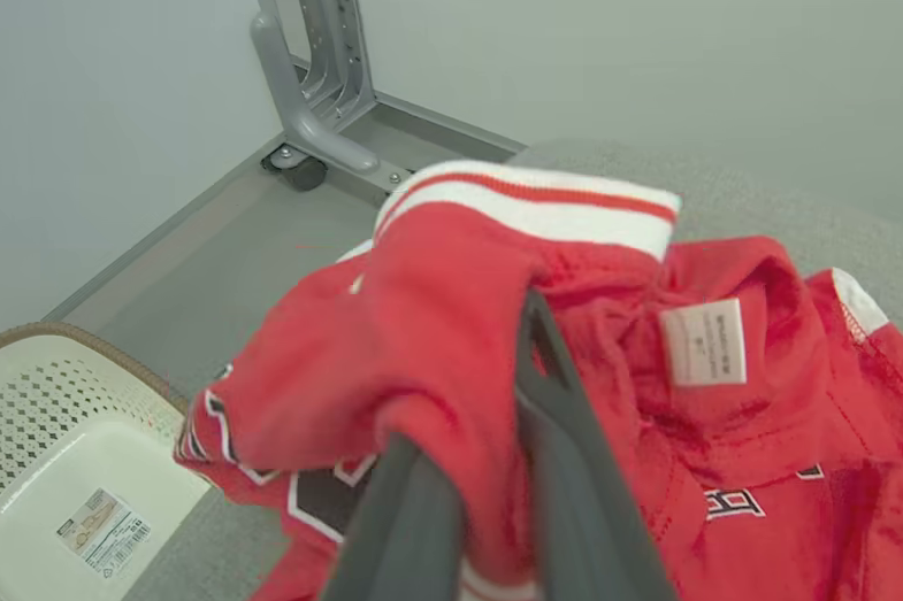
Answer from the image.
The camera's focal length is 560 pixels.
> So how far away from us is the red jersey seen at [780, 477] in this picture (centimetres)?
Approximately 20.4 cm
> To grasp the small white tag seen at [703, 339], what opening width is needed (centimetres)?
Approximately 2.5 cm
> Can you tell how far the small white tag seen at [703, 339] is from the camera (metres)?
Approximately 0.194 m
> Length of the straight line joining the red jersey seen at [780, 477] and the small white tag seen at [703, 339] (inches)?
Approximately 2.5 in
